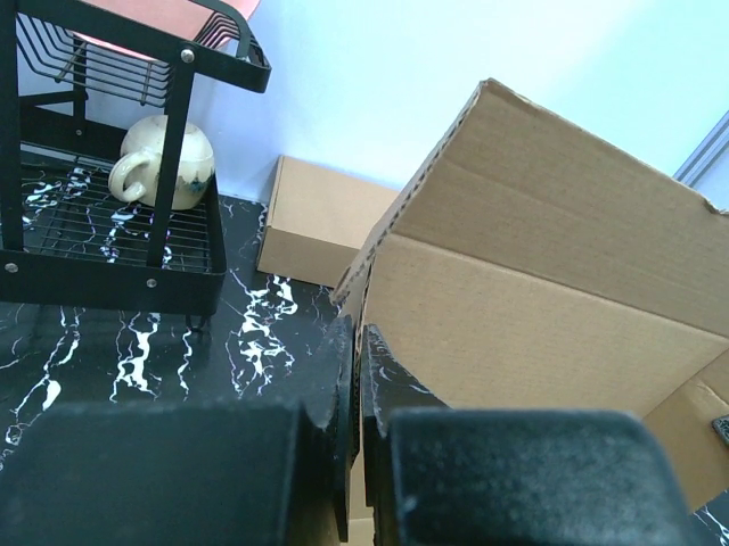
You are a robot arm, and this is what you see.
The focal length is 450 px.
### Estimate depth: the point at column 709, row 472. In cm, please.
That's 26.9 cm.

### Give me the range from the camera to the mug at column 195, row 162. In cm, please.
Maybe 50.2 cm.

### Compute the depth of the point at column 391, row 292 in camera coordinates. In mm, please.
I'd say 183 mm.

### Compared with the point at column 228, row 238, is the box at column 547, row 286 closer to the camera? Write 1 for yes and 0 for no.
1

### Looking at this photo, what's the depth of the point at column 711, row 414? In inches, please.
About 10.6 in.

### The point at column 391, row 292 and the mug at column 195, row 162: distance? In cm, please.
Around 40.3 cm.

